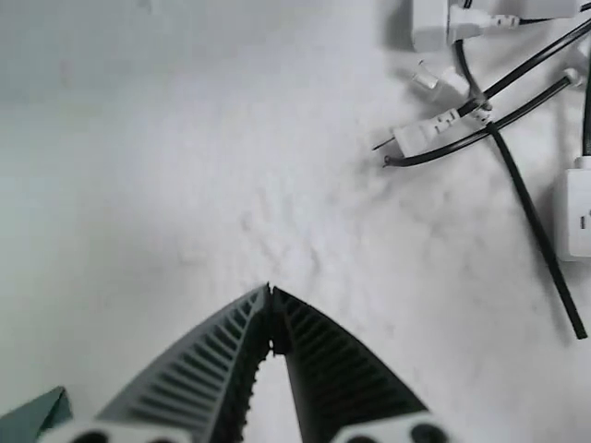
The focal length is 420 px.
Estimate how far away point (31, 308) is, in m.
0.301
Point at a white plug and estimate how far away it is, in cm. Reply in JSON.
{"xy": [573, 188], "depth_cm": 22.0}
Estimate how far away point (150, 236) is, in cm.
28.9
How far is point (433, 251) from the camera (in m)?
0.248
